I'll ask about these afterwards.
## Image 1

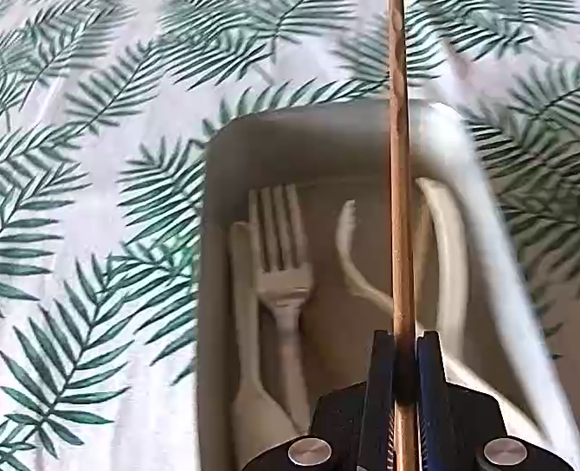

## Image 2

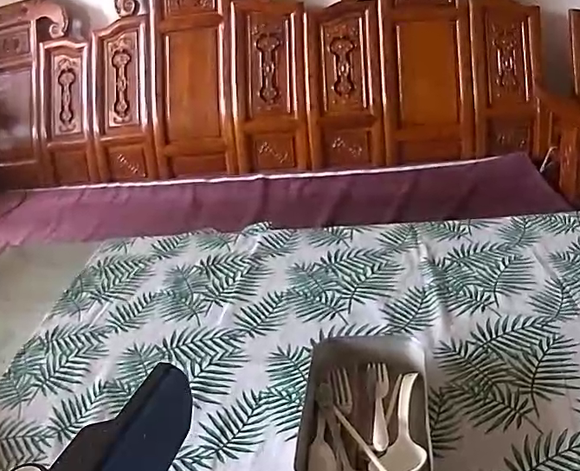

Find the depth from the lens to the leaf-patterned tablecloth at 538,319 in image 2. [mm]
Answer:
approx. 642 mm
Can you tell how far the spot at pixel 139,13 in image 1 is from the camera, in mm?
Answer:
approx. 441 mm
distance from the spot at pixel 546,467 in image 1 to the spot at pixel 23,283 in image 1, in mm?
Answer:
approx. 281 mm
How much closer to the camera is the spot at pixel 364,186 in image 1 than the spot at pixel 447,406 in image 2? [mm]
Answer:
257 mm
